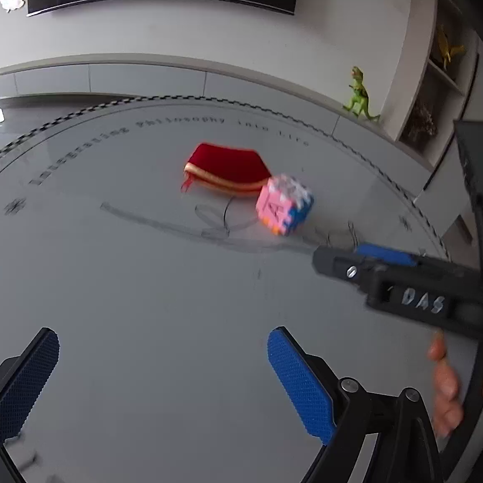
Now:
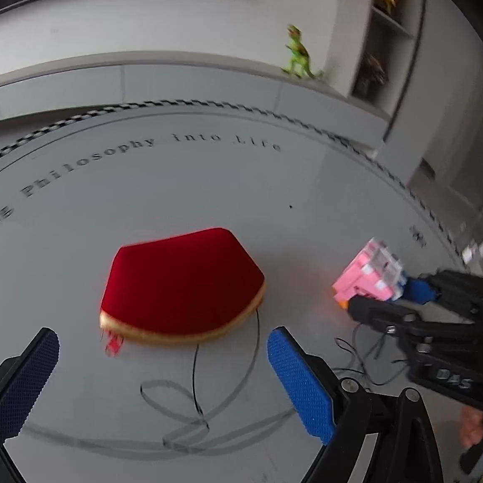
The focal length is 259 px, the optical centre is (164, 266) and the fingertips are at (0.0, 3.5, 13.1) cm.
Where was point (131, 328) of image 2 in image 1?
[205, 172]
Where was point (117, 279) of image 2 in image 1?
[199, 153]
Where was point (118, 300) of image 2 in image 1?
[199, 160]
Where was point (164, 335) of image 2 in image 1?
[223, 180]
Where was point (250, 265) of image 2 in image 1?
[268, 170]
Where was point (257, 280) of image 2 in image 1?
[270, 176]
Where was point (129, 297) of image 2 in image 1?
[206, 161]
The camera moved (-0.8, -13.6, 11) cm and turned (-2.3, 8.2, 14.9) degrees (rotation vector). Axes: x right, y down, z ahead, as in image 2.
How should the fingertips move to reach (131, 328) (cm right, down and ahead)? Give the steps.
In image 1: (205, 172)
Lens distortion: small
Corrected for the turn = (205, 172) rotated by (2.3, -8.2, -14.9) degrees = (141, 158)
Disparity in y = 158 - 328 = -170 px
Pixels from centre = 158 - 266 = -108 px
Depth = (focal length * move down - pixels from centre * move ahead) / disparity = (259 * (-13.6) - (-108) * 11) / (-170) = (-3522.4 - (-1188)) / (-170) = -2334.4 / (-170) = 13.7 cm
Right of the camera = (x - centre x) * depth / focal length = (131 - 164) * 13.7 / 259 = -1.7 cm
Down from the camera = (y - centre y) * depth / focal length = (328 - 266) * 13.7 / 259 = 3.3 cm
Offset = (right, down, depth) - fingertips = (-1.7, 3.3, 13.7) - (0.0, 3.5, 13.1) = (-1.7, -0.2, 0.6) cm
If I closed now, would that point be between the fingertips? maybe
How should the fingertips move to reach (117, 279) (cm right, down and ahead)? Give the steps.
In image 1: (199, 153)
Lens distortion: too large to triangulate
Depth: about 13.6 cm
Right of the camera = (x - centre x) * depth / focal length = (117 - 164) * 13.6 / 259 = -2.5 cm
Down from the camera = (y - centre y) * depth / focal length = (279 - 266) * 13.6 / 259 = 0.7 cm
Offset = (right, down, depth) - fingertips = (-2.5, 0.7, 13.6) - (0.0, 3.5, 13.1) = (-2.5, -2.8, 0.5) cm
If I closed now, would that point be between the fingertips? no
